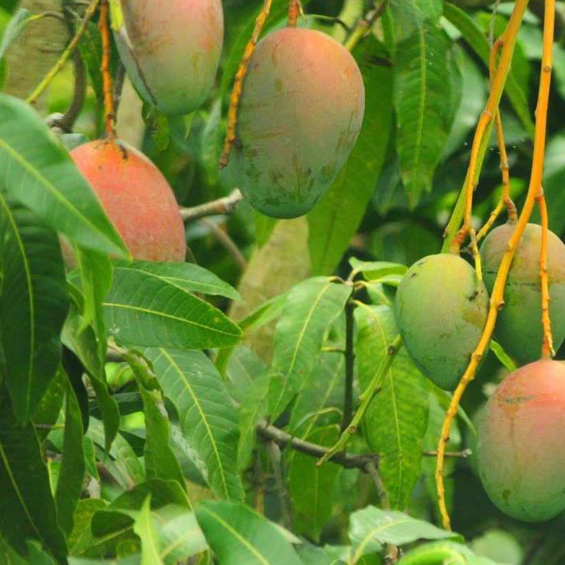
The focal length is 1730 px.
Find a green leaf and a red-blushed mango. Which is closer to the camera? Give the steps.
Green leaf: pixel (357, 168), depth ≈ 125.3 cm
Red-blushed mango: pixel (296, 119), depth ≈ 94.2 cm
Comparison: 94.2 < 125.3
Answer: red-blushed mango
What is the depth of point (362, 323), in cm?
118.7
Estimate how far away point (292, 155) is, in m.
0.946
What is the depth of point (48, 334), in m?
0.865
